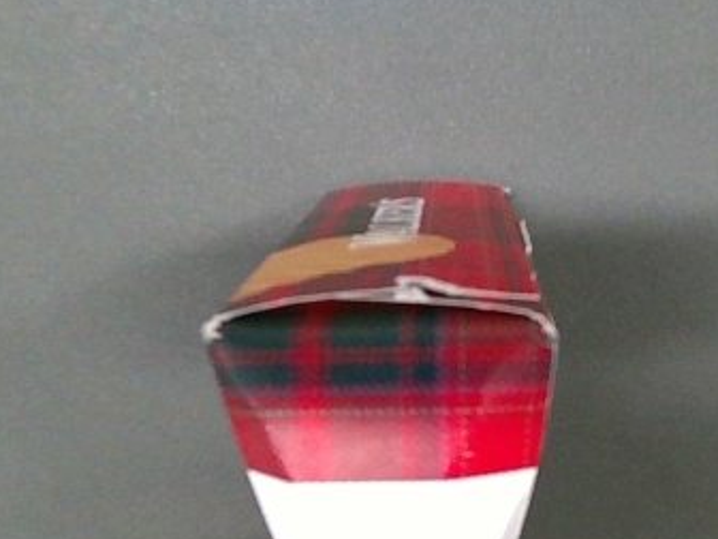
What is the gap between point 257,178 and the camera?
0.20m

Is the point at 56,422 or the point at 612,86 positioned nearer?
the point at 612,86

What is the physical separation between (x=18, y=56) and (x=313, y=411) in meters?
0.13

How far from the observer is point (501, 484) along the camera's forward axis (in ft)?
0.33

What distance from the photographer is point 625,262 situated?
0.629ft

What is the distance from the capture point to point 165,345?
20.5 cm

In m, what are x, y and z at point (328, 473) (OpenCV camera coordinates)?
(-0.004, 0.025, 0.101)

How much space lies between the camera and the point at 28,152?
0.20m

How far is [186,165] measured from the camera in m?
0.20

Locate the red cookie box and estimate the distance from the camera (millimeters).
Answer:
(385, 386), 99 millimeters

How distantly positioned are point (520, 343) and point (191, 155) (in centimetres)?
11.8

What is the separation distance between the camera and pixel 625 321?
0.638 feet

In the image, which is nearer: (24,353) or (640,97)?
(640,97)

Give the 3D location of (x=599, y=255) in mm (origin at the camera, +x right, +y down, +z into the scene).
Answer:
(57, -3, 192)

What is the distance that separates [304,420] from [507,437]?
0.98 inches

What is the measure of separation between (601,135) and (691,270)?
0.127 feet

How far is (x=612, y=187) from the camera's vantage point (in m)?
0.19

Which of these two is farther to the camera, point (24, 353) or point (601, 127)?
point (24, 353)
